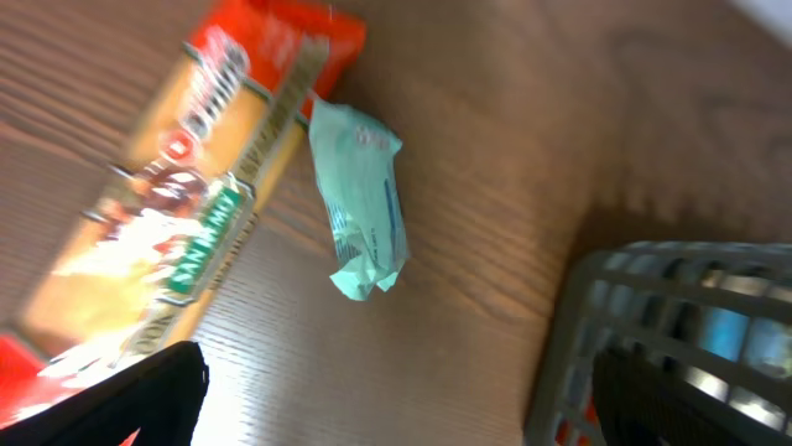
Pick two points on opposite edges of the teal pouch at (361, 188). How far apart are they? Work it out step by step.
Physical size ≈ 10.6 cm
Edges: (349, 107), (377, 285)
Apparent size = √((377 − 349)² + (285 − 107)²) = 180 px
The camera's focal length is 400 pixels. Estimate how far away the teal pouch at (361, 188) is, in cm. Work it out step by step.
Distance = focal length × physical size ÷ apparent size = 400 × 10.6 ÷ 180 = 23.6 cm
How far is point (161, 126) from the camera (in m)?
0.220
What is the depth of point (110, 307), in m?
0.220
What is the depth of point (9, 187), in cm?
23.1
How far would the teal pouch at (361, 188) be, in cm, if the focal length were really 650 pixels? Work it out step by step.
Distance = focal length × physical size ÷ apparent size = 650 × 10.6 ÷ 180 = 38.3 cm
